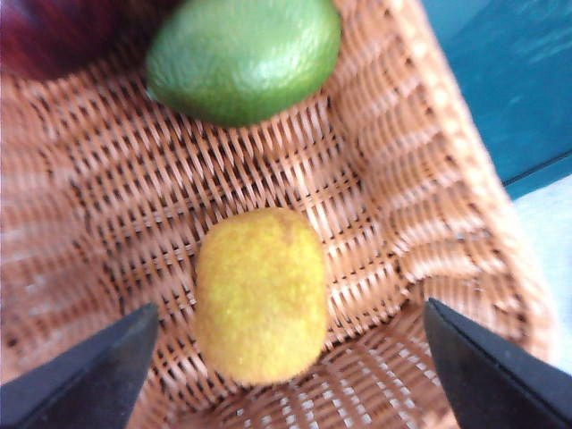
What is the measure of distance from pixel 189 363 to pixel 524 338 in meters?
0.14

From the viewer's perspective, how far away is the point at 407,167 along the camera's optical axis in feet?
0.57

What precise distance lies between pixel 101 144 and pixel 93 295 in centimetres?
7.0

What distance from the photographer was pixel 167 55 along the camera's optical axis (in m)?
0.16

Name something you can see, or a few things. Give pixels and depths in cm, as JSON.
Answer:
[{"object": "green fruit", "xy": [243, 58], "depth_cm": 15.3}, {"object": "golden fruit", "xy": [261, 293], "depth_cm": 15.0}]

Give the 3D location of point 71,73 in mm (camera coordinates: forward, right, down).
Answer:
(181, -98, -63)

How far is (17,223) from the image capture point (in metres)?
0.16

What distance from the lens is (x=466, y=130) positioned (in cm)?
15.4

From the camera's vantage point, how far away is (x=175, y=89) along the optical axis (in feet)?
0.53

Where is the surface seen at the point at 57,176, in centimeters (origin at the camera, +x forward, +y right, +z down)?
(18.5, -10.7, -1.8)

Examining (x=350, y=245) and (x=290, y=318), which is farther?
(x=350, y=245)

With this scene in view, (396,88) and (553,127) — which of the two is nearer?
(396,88)

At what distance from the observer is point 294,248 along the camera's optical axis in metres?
0.15

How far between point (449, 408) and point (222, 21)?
166 millimetres

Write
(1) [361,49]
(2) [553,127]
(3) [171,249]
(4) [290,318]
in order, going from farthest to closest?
(2) [553,127], (3) [171,249], (1) [361,49], (4) [290,318]

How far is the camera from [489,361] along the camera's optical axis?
0.286ft

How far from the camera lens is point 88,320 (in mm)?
173
